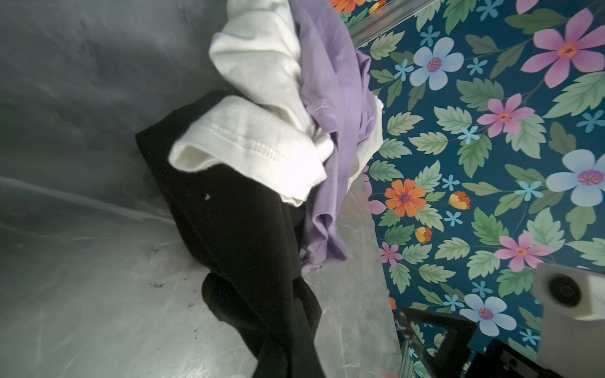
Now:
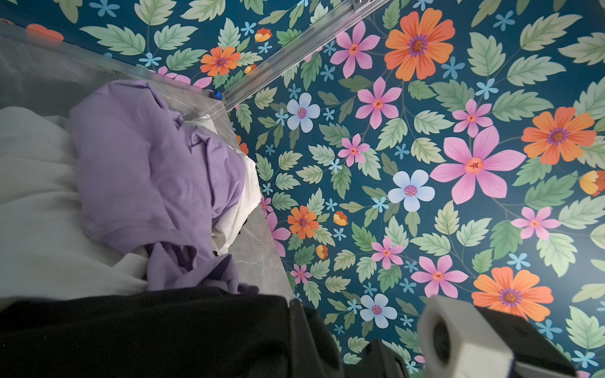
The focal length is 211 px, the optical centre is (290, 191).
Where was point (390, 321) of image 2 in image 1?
[503, 331]
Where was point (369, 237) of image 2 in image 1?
[498, 229]
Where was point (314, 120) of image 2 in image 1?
[451, 74]
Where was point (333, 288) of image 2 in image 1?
[429, 277]
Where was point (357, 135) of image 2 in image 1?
[517, 96]
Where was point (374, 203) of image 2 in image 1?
[520, 188]
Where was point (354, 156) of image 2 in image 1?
[504, 123]
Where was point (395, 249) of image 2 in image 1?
[537, 250]
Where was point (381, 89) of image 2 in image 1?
[581, 28]
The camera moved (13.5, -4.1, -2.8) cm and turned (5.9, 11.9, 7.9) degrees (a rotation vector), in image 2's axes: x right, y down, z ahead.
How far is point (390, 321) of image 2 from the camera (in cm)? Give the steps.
In image 1: (503, 331)
Lens distortion: small, but non-square pixels can throw off triangulation
Estimated depth: about 53.1 cm
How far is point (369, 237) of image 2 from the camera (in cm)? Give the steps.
In image 1: (498, 229)
Lens distortion: small
With the camera's turn undone = (498, 229) rotated by (-5.9, -11.9, -7.9) degrees = (432, 222)
Disparity in x = 432 - 369 = 63 px
Pixels from centre = 432 - 290 = 142 px
Depth = (focal length * move right - pixels from centre * move ahead) / disparity = (211 * 13.5 - 142 * (-2.8)) / 63 = (2848.5 - (-397.6)) / 63 = 3246.1 / 63 = 51.5 cm
